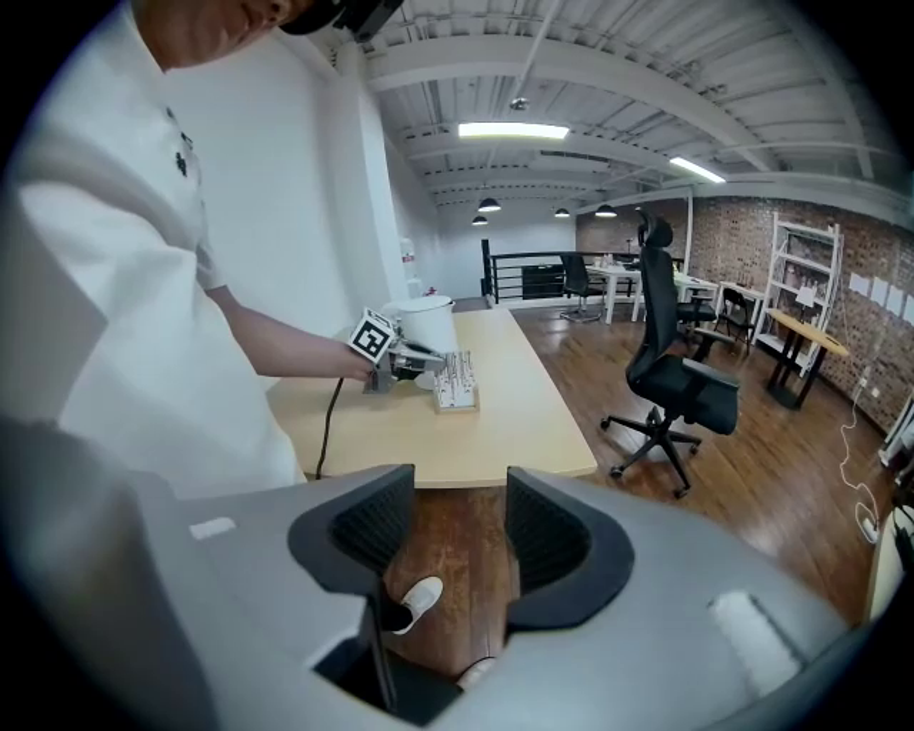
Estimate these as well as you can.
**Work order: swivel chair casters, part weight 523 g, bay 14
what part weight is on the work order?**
523 g

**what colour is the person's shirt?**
white

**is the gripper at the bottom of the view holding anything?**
no, its jaws are open and empty

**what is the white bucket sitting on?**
The white bucket is on the light wooden table.

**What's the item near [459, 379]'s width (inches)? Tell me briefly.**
I'd estimate 3.4 inches.

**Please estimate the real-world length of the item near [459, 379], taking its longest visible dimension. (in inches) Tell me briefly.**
Looks like 5.1 inches.

